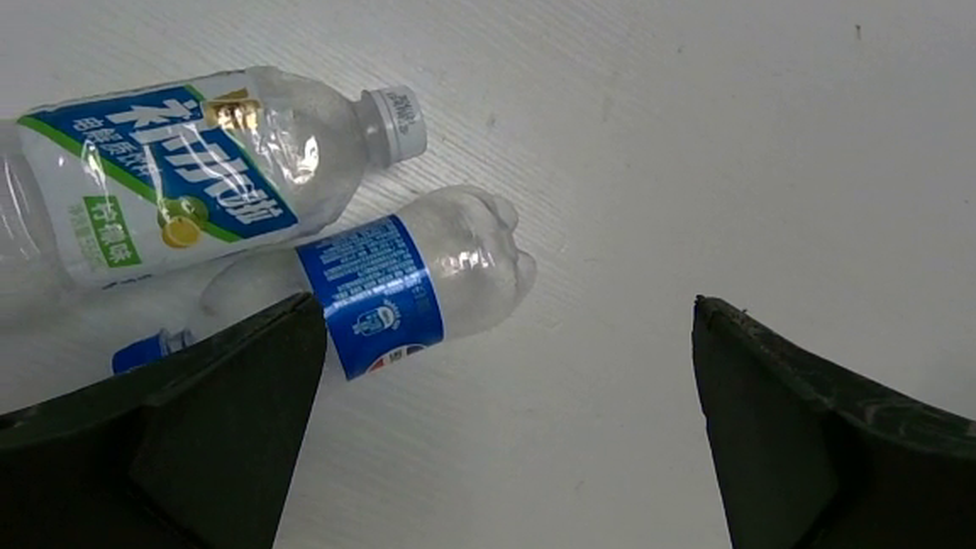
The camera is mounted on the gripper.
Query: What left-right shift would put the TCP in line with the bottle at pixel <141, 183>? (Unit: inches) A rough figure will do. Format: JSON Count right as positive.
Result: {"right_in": -5}
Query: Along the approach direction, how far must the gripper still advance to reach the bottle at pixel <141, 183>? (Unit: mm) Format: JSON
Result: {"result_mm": 63}
